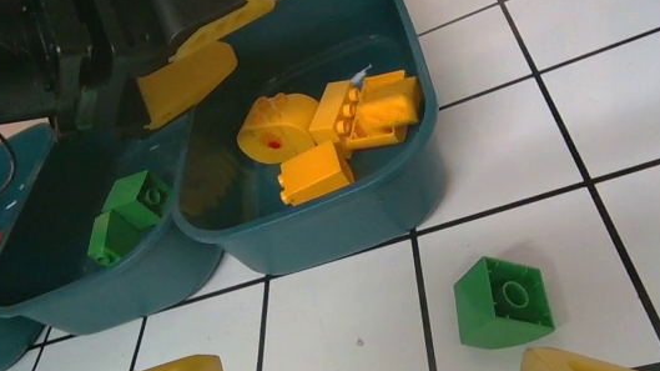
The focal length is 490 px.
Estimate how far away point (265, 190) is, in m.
0.360
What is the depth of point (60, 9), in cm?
16.4
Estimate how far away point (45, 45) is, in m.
0.180
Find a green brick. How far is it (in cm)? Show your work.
Position in the image: (114, 236)
Opposite edges: (93, 259), (125, 221)
Apparent size = √((125 − 93)² + (259 − 221)²) = 50 px
Physical size ≈ 3.9 cm
Distance = focal length × physical size ÷ apparent size = 490 × 3.9 ÷ 50 = 38.2 cm
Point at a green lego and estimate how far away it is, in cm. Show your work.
Position in the image: (502, 301)
Opposite edges: (456, 308), (545, 293)
Apparent size = √((545 − 456)² + (308 − 293)²) = 90 px
Physical size ≈ 4.1 cm
Distance = focal length × physical size ÷ apparent size = 490 × 4.1 ÷ 90 = 22.3 cm
